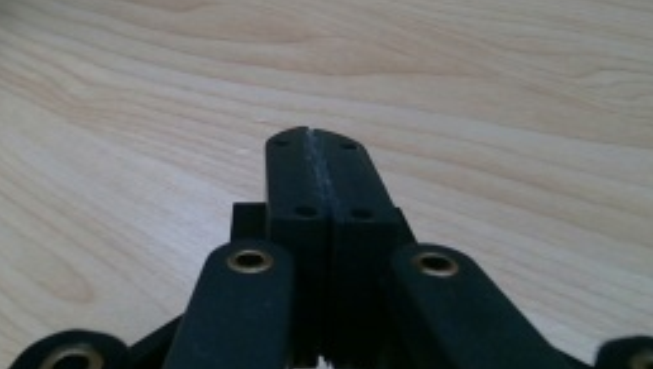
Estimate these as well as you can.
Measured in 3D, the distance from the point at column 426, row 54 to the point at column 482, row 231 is eight centimetres.
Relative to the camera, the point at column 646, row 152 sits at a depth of nineteen centimetres.
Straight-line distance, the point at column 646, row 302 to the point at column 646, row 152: six centimetres.
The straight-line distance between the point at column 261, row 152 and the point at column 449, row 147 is six centimetres.
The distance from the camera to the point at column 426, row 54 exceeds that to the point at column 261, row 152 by three centimetres.
